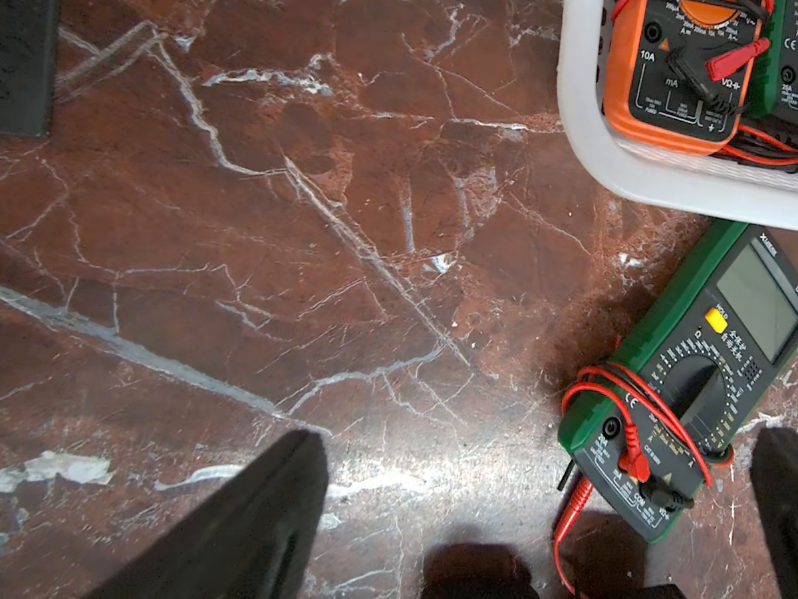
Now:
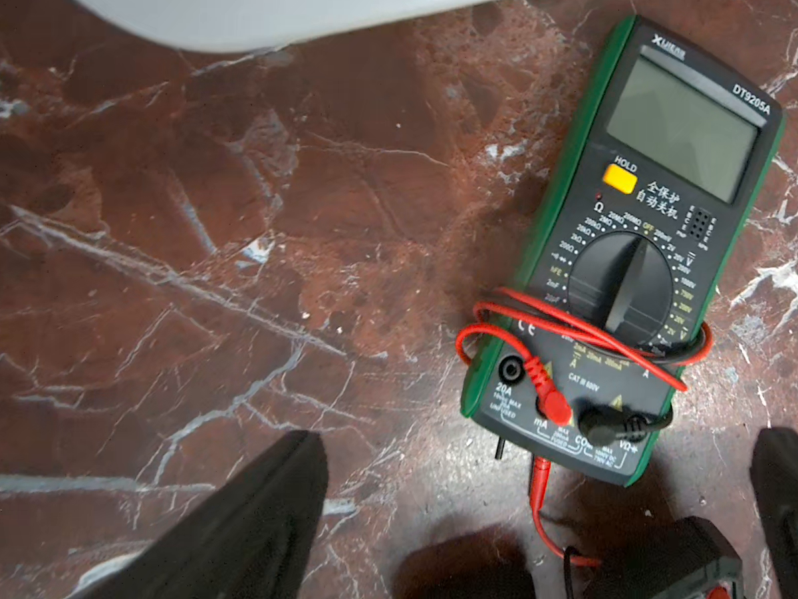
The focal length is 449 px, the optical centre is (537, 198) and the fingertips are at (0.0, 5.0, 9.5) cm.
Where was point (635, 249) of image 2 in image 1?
[712, 373]
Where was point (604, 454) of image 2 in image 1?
[648, 514]
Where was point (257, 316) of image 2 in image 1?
[420, 311]
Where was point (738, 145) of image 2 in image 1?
[787, 326]
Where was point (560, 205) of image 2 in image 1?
[675, 322]
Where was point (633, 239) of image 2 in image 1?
[711, 365]
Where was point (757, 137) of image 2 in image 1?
out of view
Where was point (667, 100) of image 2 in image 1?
[755, 278]
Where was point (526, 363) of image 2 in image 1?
[626, 426]
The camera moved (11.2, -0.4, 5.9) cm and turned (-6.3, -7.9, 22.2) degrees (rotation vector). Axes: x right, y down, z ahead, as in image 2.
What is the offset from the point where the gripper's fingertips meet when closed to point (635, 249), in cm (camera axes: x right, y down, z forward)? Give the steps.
Match in image 1: (712, 373)
Lens distortion: small
Corrected for the turn = (712, 373) rotated by (6.3, 7.9, -22.2) degrees = (828, 237)
Disparity in x = 828 - 635 = 193 px
Pixels from centre = 828 - 537 = 291 px
Depth = (focal length · move right - pixels from centre · move ahead) / disparity = (449 · 11.2 - 291 · 5.9) / 193 = (5028.8 - 1716.9) / 193 = 3311.9 / 193 = 17.2 cm
Right of the camera ≈ 3.8 cm
Down from the camera ≈ 1.8 cm
From the fingertips = (right, down, depth) - fingertips = (3.8, 1.8, 17.2) - (0.0, 5.0, 9.5) = (3.8, -3.2, 7.7) cm
Between the fingers? no
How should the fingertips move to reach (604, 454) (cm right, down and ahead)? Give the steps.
Match in image 1: (648, 514)
Lens distortion: small
Corrected for the turn = (648, 514) rotated by (6.3, 7.9, -22.2) degrees = (810, 388)
Disparity in x = 810 - 604 = 206 px
Pixels from centre = 810 - 537 = 273 px
Depth = (focal length · move right - pixels from centre · move ahead) / disparity = (449 · 11.2 - 273 · 5.9) / 206 = (5028.8 - 1610.7) / 206 = 3418.1 / 206 = 16.6 cm
Right of the camera ≈ 2.5 cm
Down from the camera ≈ 8.9 cm
From the fingertips = (right, down, depth) - fingertips = (2.5, 8.9, 16.6) - (0.0, 5.0, 9.5) = (2.5, 3.9, 7.1) cm
Between the fingers? no
